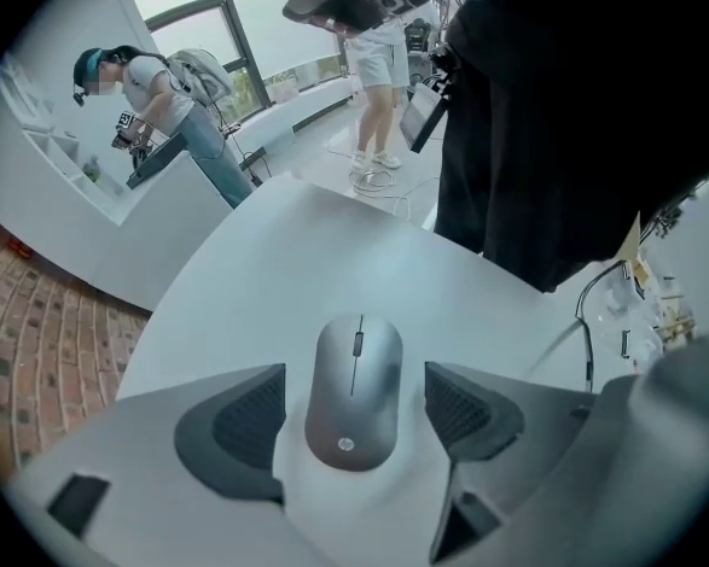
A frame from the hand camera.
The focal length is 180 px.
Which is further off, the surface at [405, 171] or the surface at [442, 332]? surface at [405, 171]
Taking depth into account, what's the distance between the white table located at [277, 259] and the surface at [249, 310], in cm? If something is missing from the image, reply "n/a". 5.7
